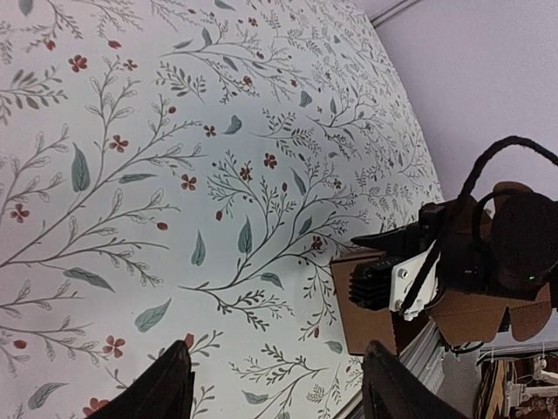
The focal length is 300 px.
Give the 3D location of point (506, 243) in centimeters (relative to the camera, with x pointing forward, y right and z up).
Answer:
(15.1, 14.9, -2.5)

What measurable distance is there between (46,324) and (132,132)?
14.8cm

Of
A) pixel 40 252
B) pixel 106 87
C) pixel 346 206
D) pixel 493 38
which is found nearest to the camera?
pixel 40 252

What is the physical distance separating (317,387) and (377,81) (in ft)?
1.81

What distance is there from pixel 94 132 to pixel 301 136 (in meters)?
0.22

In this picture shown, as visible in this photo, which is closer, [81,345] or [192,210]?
[81,345]

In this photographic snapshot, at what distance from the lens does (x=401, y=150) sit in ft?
1.75

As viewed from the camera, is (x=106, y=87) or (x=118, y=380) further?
(x=106, y=87)

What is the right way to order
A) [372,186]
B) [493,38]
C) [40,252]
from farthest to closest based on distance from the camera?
[493,38] > [372,186] > [40,252]

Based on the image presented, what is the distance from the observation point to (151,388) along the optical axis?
62 millimetres

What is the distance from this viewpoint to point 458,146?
2.153ft

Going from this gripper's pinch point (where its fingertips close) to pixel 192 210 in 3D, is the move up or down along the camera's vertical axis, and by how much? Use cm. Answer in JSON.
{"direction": "up", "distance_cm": 4.8}

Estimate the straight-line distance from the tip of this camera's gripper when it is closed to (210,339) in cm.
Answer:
12.9

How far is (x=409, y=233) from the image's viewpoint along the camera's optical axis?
0.25 metres

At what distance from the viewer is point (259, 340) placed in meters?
0.23

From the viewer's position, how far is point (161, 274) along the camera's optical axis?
19.3 centimetres

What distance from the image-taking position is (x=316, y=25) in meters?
0.45

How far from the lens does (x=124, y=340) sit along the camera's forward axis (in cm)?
16.2

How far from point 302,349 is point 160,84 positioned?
0.27 meters

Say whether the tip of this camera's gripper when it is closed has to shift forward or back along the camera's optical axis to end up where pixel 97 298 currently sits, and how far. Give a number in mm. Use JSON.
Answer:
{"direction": "forward", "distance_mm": 66}

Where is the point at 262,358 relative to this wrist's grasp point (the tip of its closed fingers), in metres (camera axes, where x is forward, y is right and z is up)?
(0.133, -0.012, -0.075)

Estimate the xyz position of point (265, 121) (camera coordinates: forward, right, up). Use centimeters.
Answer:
(30.0, -1.2, 8.6)

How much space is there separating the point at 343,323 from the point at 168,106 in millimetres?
275

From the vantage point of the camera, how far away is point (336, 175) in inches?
14.15

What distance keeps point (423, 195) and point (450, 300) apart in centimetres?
30.1

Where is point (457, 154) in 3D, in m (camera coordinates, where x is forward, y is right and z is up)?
(0.662, 0.465, 0.131)
